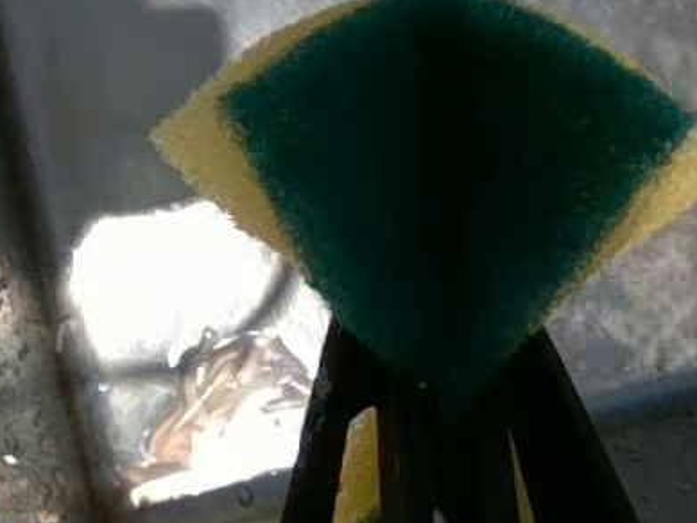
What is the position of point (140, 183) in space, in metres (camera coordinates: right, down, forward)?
(-0.072, -0.027, 0.407)

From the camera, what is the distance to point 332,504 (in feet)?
0.312

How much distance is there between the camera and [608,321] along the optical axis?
0.452 m

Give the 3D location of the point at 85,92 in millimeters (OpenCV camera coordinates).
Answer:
(-89, -57, 401)

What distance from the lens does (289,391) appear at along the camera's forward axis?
0.424 metres

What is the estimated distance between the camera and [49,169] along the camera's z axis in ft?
1.305

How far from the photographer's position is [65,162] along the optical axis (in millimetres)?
400

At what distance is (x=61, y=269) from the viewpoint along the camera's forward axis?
1.312ft

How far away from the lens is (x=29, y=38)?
39.5 cm

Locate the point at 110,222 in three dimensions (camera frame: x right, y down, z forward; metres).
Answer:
(-0.082, -0.013, 0.405)

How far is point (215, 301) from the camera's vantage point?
0.415 m

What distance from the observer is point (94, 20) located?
40.1 cm
